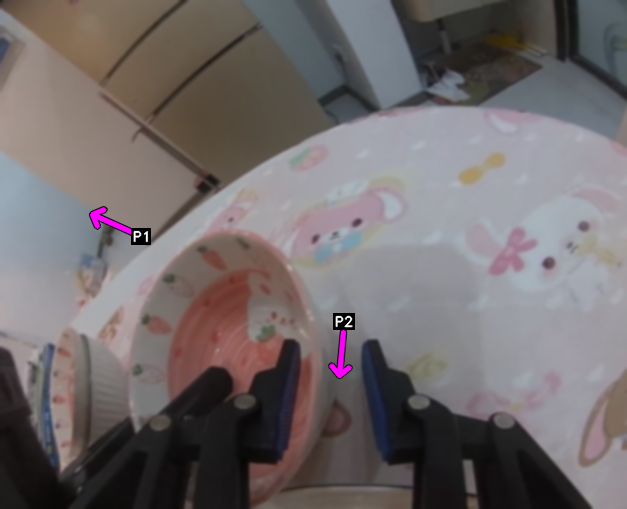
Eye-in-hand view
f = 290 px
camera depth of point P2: 0.13 metres.
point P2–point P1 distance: 3.68 metres.
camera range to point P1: 2.62 metres.
